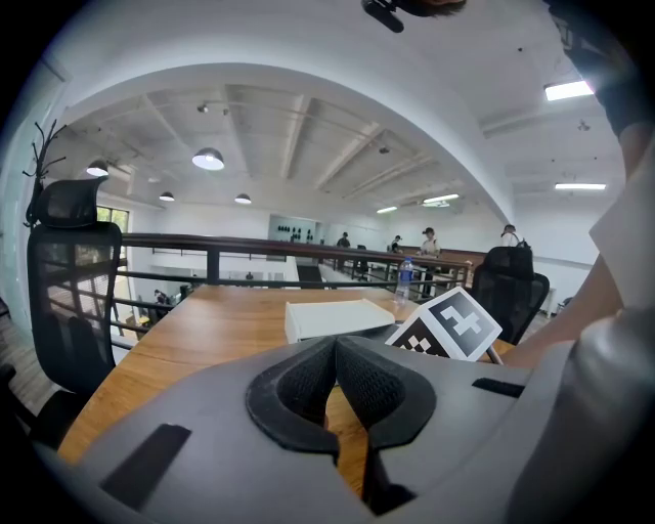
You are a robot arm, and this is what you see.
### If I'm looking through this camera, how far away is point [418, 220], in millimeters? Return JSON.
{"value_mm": 5534}

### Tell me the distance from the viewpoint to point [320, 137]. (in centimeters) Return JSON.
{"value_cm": 327.4}

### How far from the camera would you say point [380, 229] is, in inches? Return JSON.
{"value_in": 250.9}

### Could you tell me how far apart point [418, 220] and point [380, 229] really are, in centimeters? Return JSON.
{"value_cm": 159.6}

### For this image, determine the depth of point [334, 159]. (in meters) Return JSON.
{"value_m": 4.178}

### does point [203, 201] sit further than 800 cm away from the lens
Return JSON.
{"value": false}

